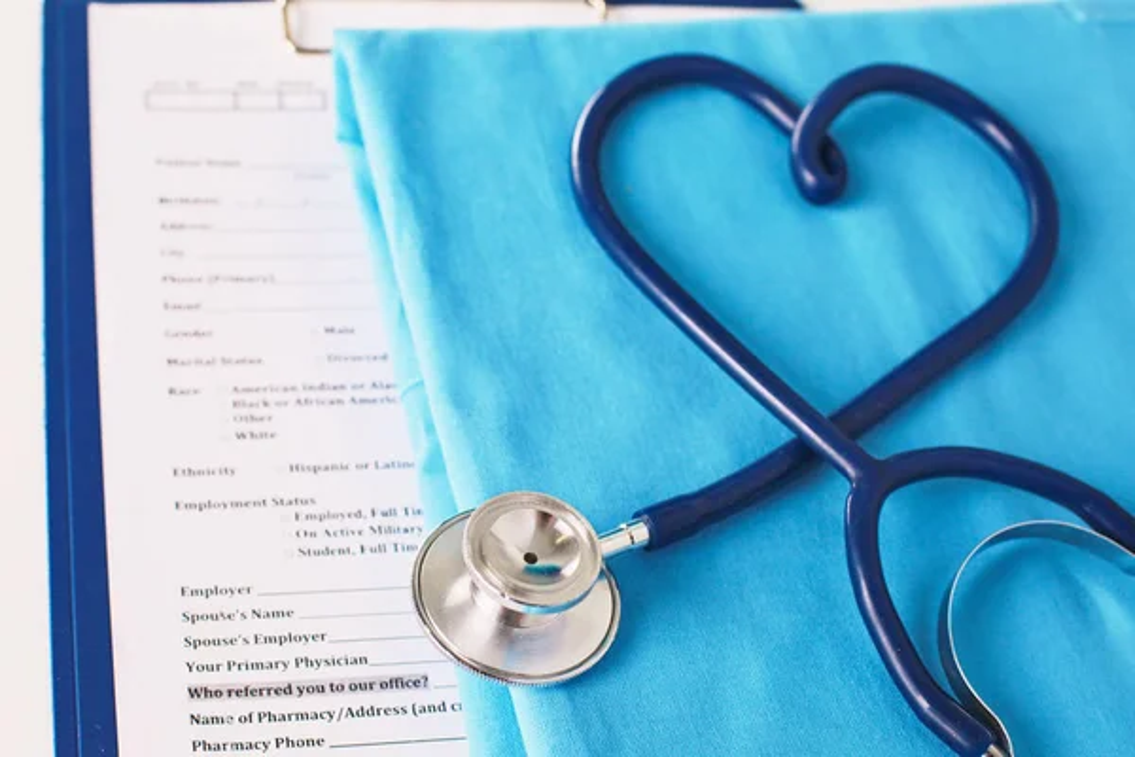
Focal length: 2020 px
Operator: The stethoscope chest piece — how wide is it in reality (centimetres)? No need to be exact.
Robot: 4 cm
Operator: What's the camera depth reading for the stethoscope chest piece (centimetres)? No need to be exact.
Robot: 42 cm
